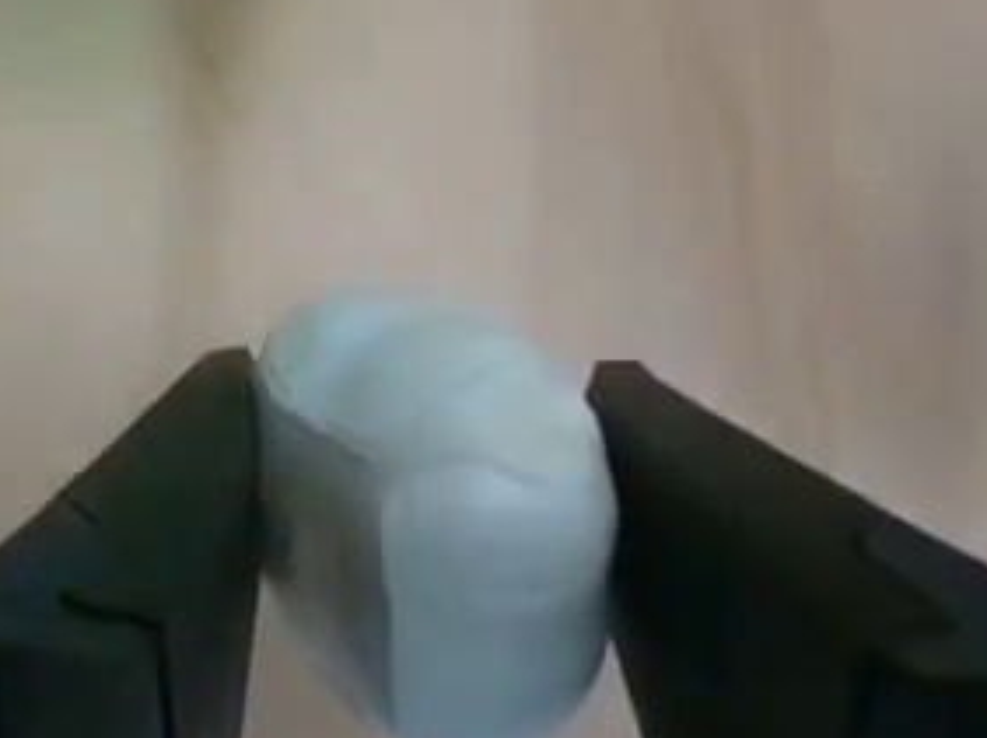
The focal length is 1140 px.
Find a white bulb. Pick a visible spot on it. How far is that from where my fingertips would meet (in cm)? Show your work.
Where the fingertips would meet: pixel (443, 403), depth: about 10.9 cm
White bulb: pixel (439, 484), depth: about 8.3 cm
Ahead = object depth - fingertip depth = 8.3 - 10.9 = -2.6 cm
Right of the fingertips: about -0.3 cm
Down from the fingertips: about 0.2 cm
Straight-line distance = sqrt(ahead^2 + right^2 + down^2) = sqrt((-2.6)^2 + (-0.3)^2 + 0.2^2) = 2.6 cm
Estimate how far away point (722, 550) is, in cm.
7.6
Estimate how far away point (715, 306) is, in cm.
16.8
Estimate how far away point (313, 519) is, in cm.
9.0
